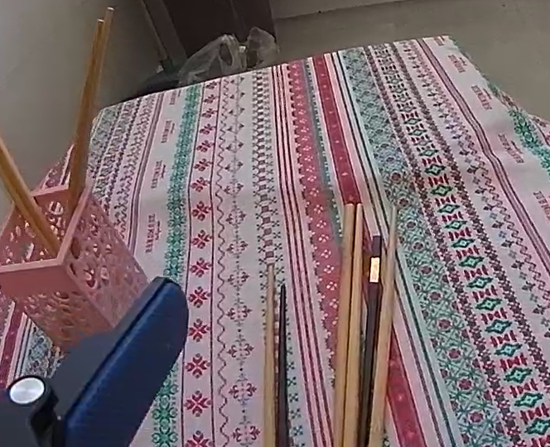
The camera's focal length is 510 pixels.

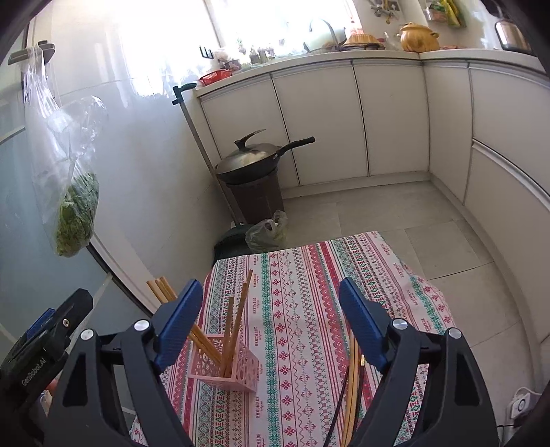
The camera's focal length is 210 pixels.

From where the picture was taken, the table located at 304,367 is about 29.6 centimeters away.
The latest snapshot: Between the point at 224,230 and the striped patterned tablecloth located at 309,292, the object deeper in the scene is the point at 224,230.
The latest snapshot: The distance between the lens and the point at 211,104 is 95.5 centimeters.
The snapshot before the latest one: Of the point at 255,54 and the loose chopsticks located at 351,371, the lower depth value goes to the loose chopsticks located at 351,371.
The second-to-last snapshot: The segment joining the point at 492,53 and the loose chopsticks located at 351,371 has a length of 87.1 centimeters.
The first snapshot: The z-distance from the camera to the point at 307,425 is 28.6 centimeters.
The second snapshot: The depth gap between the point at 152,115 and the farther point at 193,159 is 27.2 centimeters.
